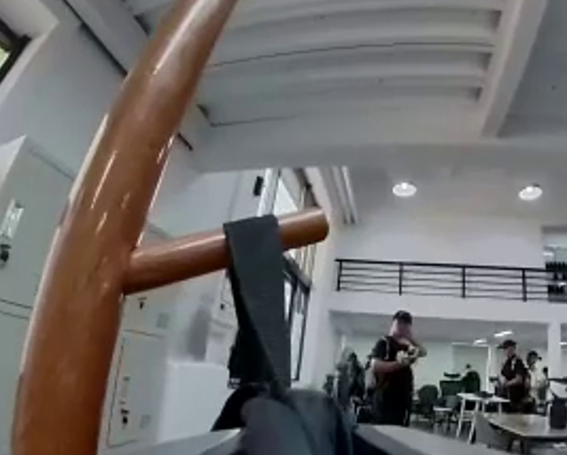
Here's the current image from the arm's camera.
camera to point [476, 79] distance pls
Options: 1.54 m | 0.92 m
1.54 m
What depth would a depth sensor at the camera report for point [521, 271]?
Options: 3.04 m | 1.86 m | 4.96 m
4.96 m
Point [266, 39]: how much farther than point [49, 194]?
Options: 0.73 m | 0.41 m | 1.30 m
0.73 m
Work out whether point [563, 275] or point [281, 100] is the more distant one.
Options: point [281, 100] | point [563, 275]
point [563, 275]
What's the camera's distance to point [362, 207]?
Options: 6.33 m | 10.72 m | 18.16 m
6.33 m
